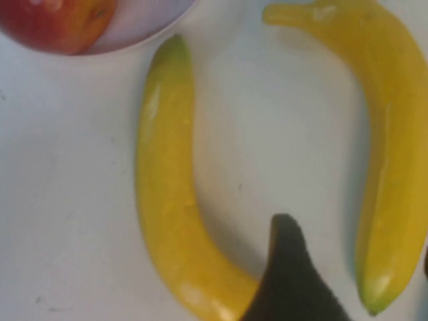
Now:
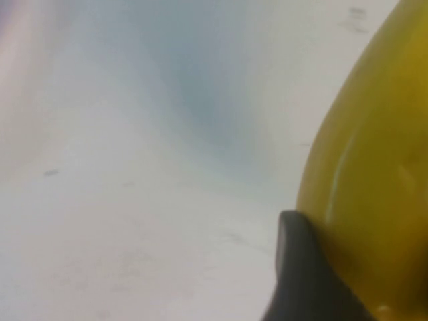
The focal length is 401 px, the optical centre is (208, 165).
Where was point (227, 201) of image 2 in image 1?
[315, 229]
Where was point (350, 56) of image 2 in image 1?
out of view
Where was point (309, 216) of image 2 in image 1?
on the gripper
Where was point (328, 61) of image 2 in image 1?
out of view
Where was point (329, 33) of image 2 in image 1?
out of view
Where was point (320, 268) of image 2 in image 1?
on the gripper
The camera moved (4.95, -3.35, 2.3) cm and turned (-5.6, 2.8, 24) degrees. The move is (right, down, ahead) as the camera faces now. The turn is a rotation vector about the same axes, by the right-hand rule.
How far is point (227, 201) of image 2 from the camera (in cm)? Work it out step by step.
Match in image 1: (315, 229)
Lens distortion: small
With the camera's turn undone = (315, 229) rotated by (5.6, -2.8, -24) degrees = (303, 146)
Disparity in x = 303 - 227 = 76 px
Pixels from centre = 303 - 208 = 95 px
Depth = (focal length * move right - pixels from centre * move ahead) / disparity = (401 * 4.95 - 95 * 2.3) / 76 = (1984.95 - 218.5) / 76 = 1766.45 / 76 = 23.2 cm
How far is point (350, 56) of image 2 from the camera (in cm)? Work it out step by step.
Match in image 1: out of view, so can't triangulate
Depth ≈ 23.8 cm
